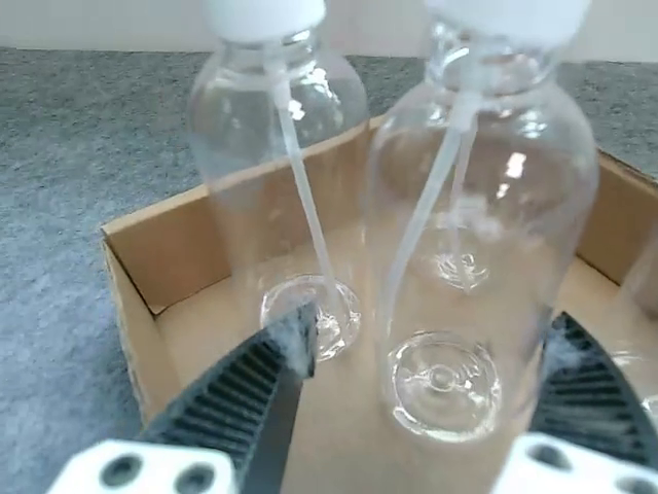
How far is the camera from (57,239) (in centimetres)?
21.8

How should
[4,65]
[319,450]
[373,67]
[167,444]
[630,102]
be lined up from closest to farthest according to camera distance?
[167,444] → [319,450] → [630,102] → [373,67] → [4,65]

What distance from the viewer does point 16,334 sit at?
0.181m

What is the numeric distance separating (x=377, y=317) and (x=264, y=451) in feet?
0.281

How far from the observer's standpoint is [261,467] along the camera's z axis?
8.8cm

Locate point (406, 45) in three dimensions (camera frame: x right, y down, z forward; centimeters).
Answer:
(5.2, -13.4, 31.3)

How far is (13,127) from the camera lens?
0.979 ft

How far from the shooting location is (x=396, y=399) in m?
0.149

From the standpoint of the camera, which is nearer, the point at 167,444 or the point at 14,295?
the point at 167,444

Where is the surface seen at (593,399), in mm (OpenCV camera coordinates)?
(49, 29, 87)

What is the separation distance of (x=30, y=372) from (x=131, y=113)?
7.25 inches

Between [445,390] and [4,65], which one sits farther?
[4,65]

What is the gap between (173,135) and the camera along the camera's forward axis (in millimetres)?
276

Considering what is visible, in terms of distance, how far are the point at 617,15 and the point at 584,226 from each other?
0.581 feet

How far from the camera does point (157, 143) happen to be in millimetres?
271

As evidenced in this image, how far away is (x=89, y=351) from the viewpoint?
6.81 inches

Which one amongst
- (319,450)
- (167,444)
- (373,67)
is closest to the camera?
(167,444)

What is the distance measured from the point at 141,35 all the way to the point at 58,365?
28.3 centimetres

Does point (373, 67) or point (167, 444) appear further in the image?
point (373, 67)

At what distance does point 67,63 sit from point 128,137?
142 millimetres

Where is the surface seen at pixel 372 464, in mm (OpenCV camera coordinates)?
(13, 64, 136)

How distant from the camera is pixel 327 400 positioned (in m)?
0.150

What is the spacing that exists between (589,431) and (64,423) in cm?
15.4
